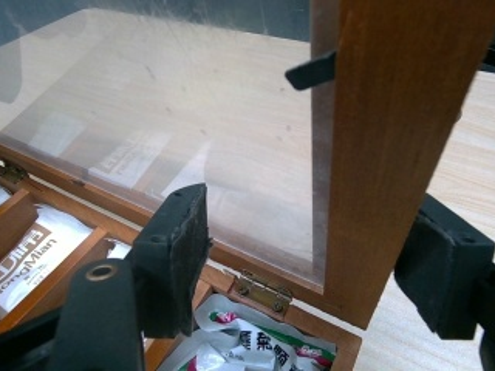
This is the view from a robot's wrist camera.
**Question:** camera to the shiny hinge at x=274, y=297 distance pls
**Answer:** ~135mm

